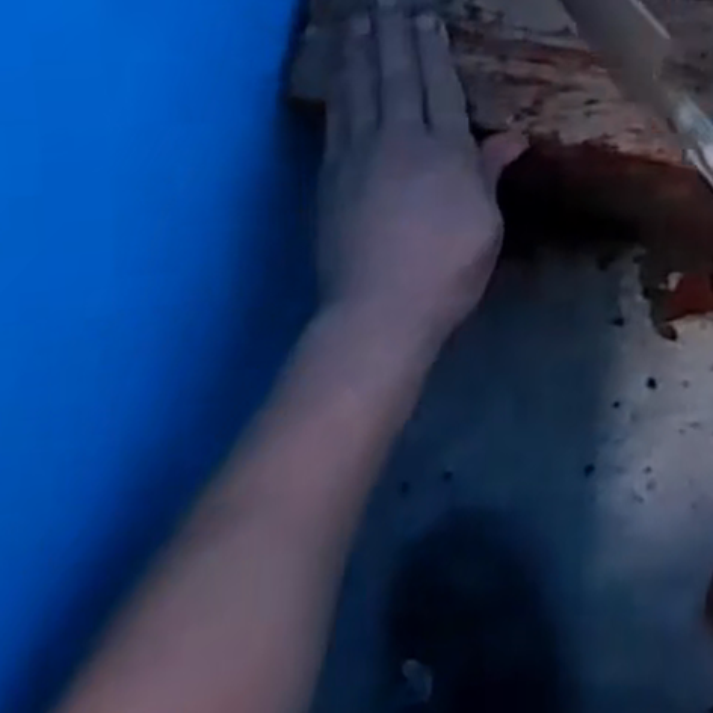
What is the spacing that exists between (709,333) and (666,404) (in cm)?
5.6

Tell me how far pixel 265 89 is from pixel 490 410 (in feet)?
1.019

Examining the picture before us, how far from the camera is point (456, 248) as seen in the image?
0.507 metres

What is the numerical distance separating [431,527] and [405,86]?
0.352 meters

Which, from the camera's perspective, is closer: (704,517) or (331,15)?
(331,15)

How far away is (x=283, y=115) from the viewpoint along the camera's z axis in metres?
0.577

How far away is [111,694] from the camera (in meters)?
0.388

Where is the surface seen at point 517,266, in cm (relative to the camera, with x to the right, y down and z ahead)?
(11.0, -6.1, 78.7)

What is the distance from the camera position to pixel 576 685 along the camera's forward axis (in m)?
0.764

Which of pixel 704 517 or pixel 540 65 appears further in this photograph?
pixel 704 517

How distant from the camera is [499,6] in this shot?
0.565 metres

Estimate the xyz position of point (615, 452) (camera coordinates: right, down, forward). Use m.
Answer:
(0.175, 0.065, 0.776)

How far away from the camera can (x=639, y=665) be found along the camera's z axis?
75.7 centimetres

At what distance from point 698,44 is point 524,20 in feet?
0.284

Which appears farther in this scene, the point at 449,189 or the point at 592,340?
the point at 592,340

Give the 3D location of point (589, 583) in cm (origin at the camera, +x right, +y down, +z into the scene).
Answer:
(15.6, 15.1, 77.1)

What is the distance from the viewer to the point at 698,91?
1.779 ft

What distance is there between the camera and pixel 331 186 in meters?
0.536

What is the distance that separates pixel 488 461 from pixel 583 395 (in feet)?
0.260

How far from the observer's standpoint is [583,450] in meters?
0.781

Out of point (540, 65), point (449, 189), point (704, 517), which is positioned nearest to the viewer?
point (449, 189)

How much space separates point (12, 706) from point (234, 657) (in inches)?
3.43

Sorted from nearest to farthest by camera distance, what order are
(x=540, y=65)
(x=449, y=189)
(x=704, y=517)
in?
(x=449, y=189) → (x=540, y=65) → (x=704, y=517)
